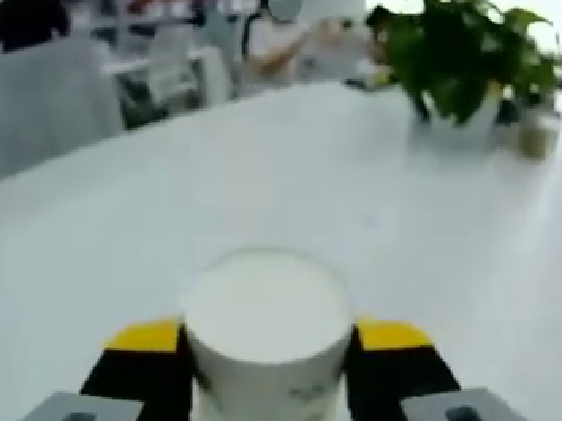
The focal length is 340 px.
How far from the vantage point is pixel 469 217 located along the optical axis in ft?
1.24

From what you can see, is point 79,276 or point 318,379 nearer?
point 318,379

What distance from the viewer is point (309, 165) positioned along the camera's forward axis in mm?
525

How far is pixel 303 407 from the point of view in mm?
92

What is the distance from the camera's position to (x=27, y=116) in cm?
55.5

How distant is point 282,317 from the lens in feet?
0.30

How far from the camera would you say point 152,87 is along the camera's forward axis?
2230mm

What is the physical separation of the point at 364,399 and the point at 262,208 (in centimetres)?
34.8

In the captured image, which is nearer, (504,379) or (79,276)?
(504,379)

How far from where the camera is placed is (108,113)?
683 mm

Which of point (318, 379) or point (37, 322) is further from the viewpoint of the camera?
point (37, 322)

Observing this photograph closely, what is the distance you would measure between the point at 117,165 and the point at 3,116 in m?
0.31

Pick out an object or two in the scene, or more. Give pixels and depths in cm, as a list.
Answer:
- white paper cup (268, 358): 8.1 cm
- white pot (461, 132): 57.4 cm
- wide white table (193, 200): 44.3 cm

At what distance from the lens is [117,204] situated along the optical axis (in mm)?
433

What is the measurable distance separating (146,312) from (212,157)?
0.35 m

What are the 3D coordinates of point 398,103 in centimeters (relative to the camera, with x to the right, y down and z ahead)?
(32.7, -28.7, 86.0)

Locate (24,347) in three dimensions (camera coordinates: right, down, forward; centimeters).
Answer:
(-22.2, 12.9, 21.8)

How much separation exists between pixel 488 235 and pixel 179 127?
2.138 ft
